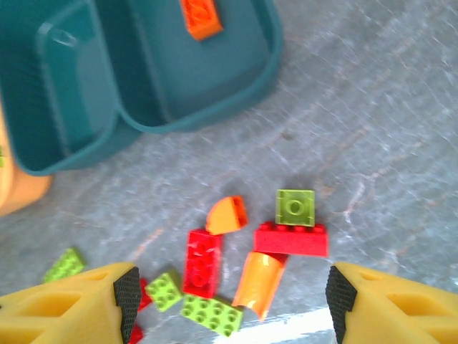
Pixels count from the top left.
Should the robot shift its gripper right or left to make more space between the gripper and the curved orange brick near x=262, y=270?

Left

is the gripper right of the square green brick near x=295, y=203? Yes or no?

No

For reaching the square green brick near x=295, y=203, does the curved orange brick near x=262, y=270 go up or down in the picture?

Up

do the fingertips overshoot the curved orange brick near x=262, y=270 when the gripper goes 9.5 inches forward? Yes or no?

Yes

